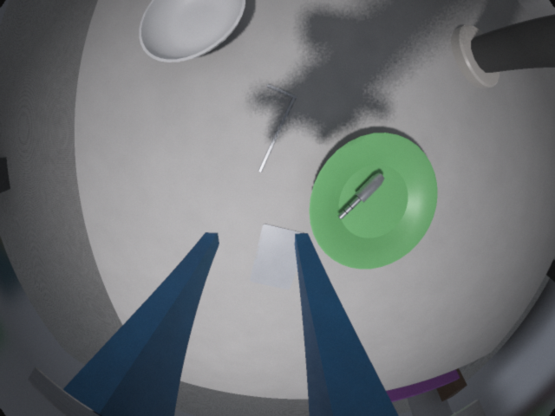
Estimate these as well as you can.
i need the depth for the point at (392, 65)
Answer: ~169 mm
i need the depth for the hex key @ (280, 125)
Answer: ~196 mm
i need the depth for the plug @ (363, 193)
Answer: ~201 mm
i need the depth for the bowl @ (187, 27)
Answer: ~157 mm
